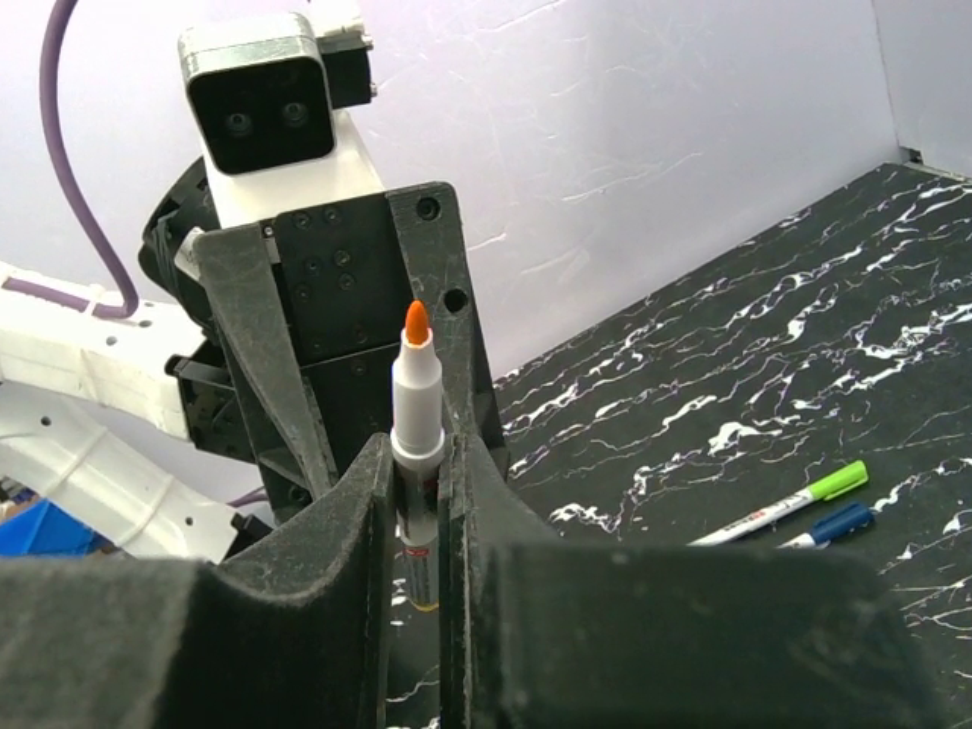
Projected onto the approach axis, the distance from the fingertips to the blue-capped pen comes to 11 cm.
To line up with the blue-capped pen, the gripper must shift right.
